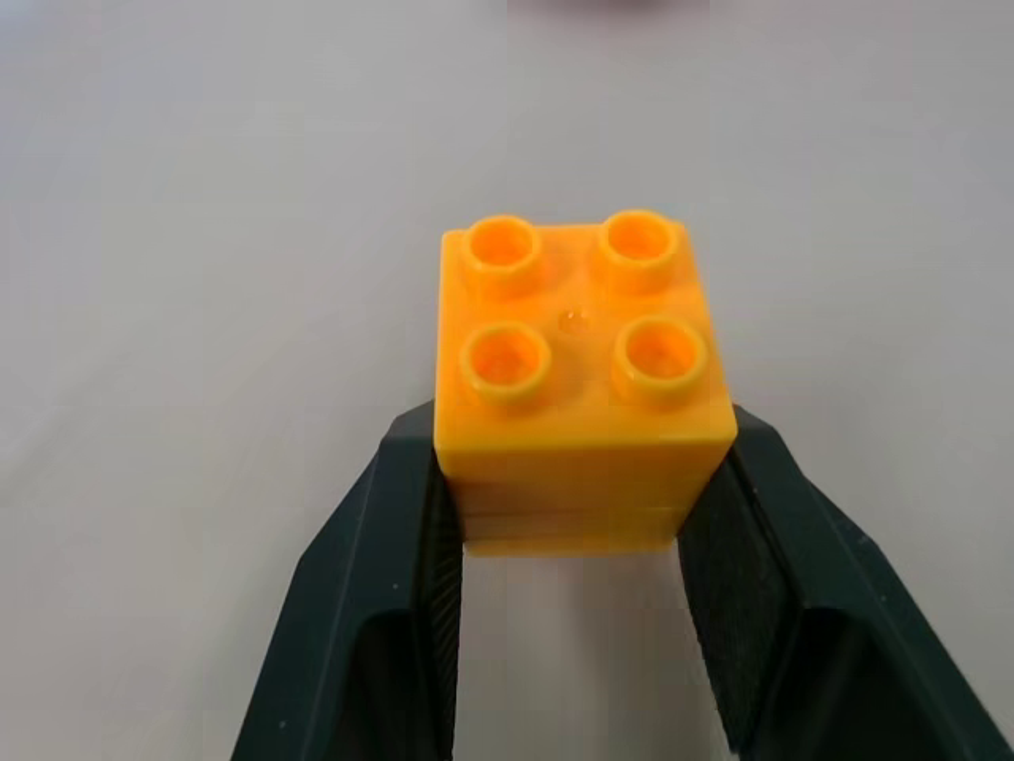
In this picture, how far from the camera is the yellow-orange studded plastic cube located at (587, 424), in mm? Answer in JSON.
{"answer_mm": 68}
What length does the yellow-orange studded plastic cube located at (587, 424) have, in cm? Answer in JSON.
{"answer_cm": 4.6}
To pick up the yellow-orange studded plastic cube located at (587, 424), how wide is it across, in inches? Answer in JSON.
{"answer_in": 1.3}
